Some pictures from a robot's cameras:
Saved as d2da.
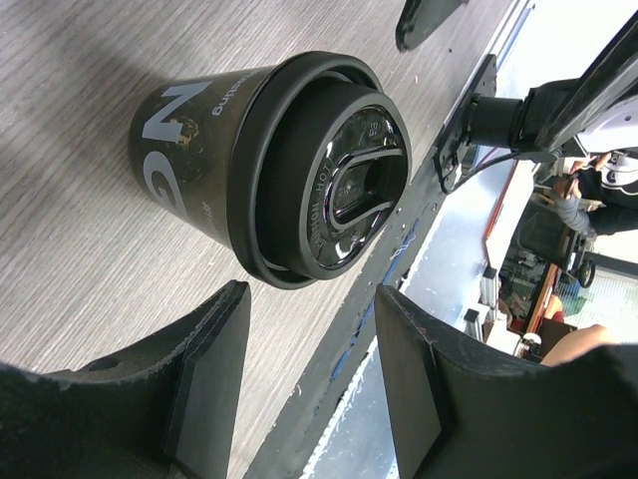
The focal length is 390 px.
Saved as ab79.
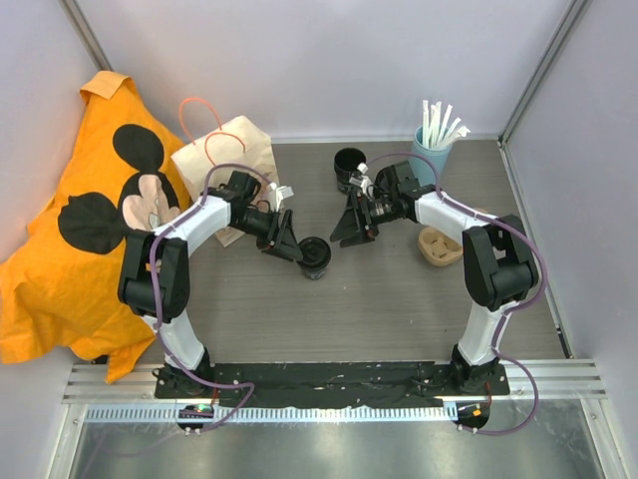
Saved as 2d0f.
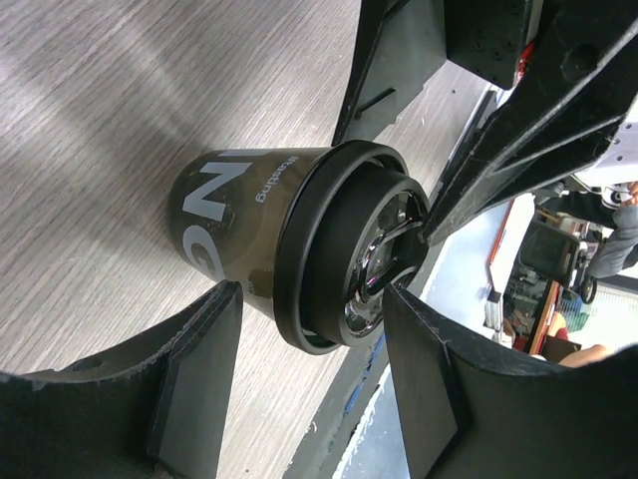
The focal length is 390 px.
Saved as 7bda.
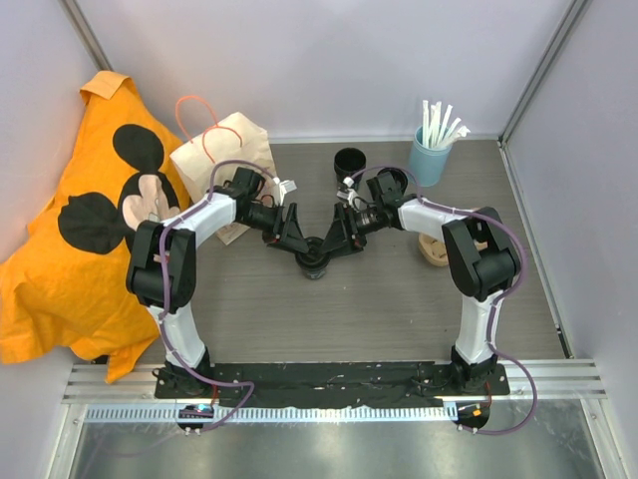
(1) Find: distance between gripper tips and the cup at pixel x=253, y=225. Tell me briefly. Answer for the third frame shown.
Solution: Close to 0.033 metres.
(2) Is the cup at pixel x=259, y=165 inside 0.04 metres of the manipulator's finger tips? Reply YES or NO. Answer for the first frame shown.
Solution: NO
